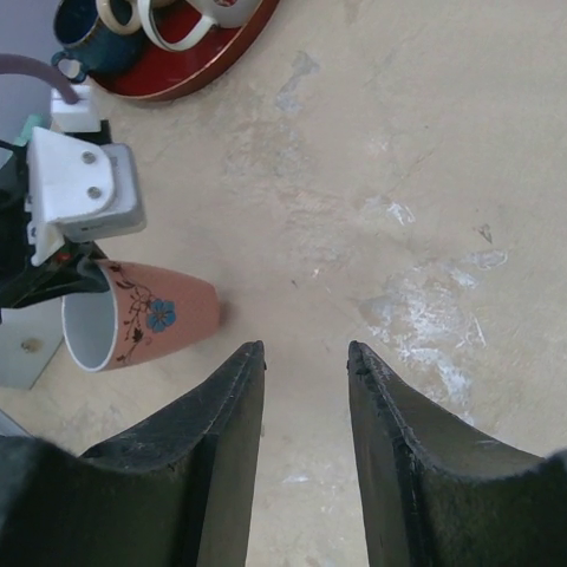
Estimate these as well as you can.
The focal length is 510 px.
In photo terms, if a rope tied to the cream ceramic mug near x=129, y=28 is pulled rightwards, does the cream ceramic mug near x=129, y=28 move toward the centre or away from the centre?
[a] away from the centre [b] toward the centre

b

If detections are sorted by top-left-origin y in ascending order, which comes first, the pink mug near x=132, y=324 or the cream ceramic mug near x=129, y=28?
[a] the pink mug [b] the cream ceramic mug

b

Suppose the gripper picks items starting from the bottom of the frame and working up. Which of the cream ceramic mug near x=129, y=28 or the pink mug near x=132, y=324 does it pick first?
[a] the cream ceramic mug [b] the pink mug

b

